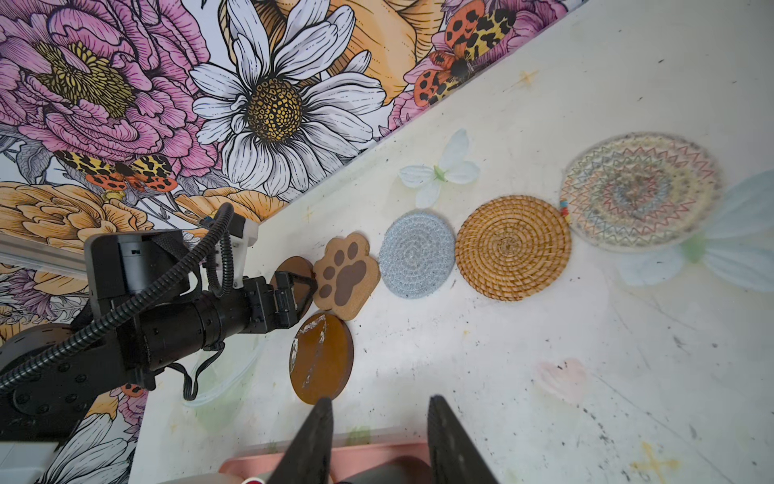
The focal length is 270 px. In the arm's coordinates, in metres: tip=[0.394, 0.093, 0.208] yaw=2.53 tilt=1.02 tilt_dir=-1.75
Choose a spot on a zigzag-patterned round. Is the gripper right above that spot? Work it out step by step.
Zigzag-patterned round: pixel (643, 185)
Spot straight below the gripper: (499, 394)
Offset right in the image: about 0.145 m
Offset up in the image: about 0.154 m
Image right, in the arm's axes = (cos(yaw), sin(yaw)) = (cos(2.53), sin(2.53)) = (-0.819, 0.574)
Image up, in the arm's axes = (-sin(yaw), cos(yaw)) = (-0.574, -0.819)
Move = offset right * image right + offset up * image up = 0.145 * (-0.819, 0.574) + 0.154 * (-0.574, -0.819) = (-0.207, -0.043) m
Goal = tip + move = (0.394, 0.093) + (-0.207, -0.043) = (0.187, 0.050) m
Length of the move = sqrt((-0.207)^2 + (-0.043)^2) = 0.211 m
Lined up (within 0.02 m)? 0.211 >= 0.02, so no
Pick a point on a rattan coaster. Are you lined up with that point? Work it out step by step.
Rattan coaster: pixel (514, 244)
Spot straight below the gripper: (499, 394)
Offset right in the image: about 0.038 m
Offset up in the image: about 0.129 m
Image right, in the arm's axes = (cos(yaw), sin(yaw)) = (cos(2.53), sin(2.53)) = (-0.819, 0.574)
Image up, in the arm's axes = (-sin(yaw), cos(yaw)) = (-0.574, -0.819)
Move = offset right * image right + offset up * image up = 0.038 * (-0.819, 0.574) + 0.129 * (-0.574, -0.819) = (-0.105, -0.084) m
Goal = tip + move = (0.394, 0.093) + (-0.105, -0.084) = (0.289, 0.009) m
Length of the move = sqrt((-0.105)^2 + (-0.084)^2) = 0.134 m
Lined up (within 0.02 m)? 0.134 >= 0.02, so no
